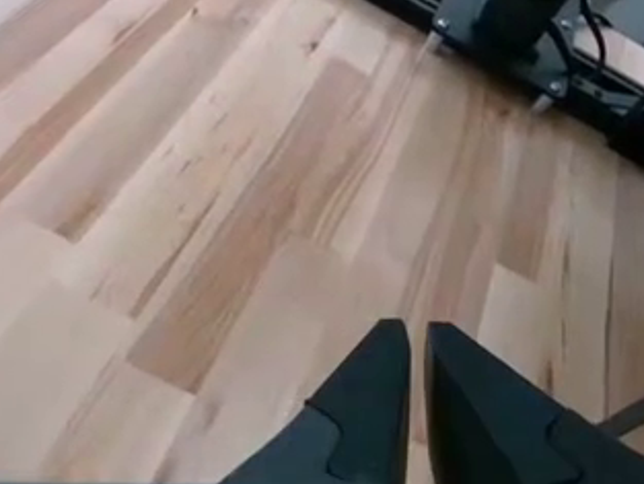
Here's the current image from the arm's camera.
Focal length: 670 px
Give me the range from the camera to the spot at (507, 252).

450 millimetres

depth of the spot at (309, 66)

489 millimetres

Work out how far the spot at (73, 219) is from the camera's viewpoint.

357 millimetres

